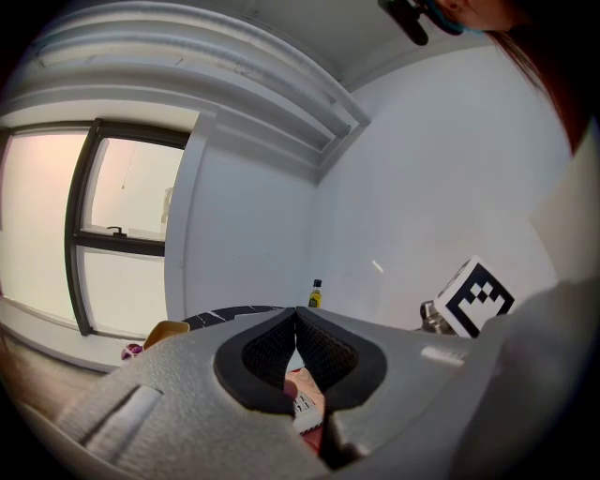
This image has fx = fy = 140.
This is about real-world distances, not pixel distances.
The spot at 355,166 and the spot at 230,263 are 43.6 inches apart.
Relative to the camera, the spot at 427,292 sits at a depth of 20.4 inches.
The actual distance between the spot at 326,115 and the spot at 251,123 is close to 22.2 inches.
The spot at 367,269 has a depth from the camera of 31.3 inches.
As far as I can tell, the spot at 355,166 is 36.6 inches from the camera.
